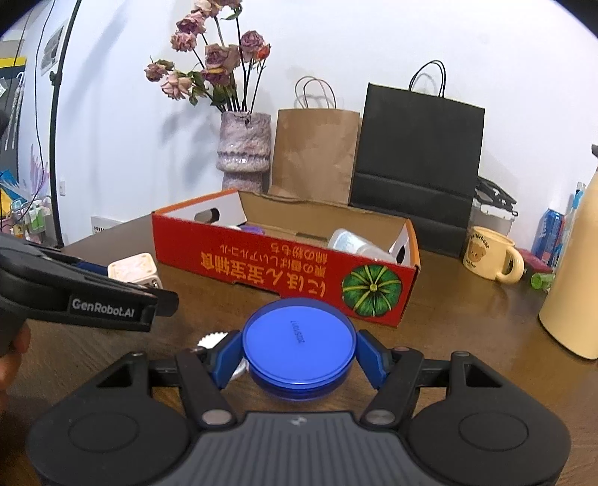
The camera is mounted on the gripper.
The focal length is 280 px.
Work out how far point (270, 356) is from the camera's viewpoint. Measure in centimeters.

~13 centimeters

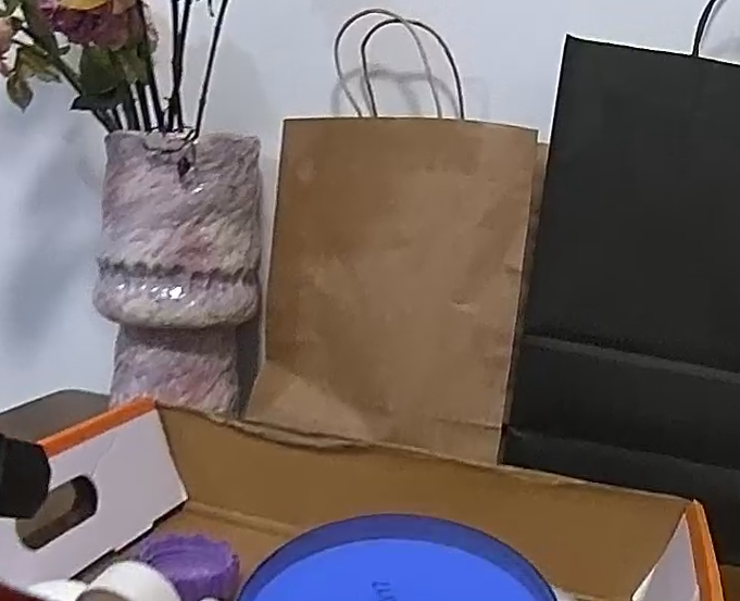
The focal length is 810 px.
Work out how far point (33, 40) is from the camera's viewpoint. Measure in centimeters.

~62 centimeters

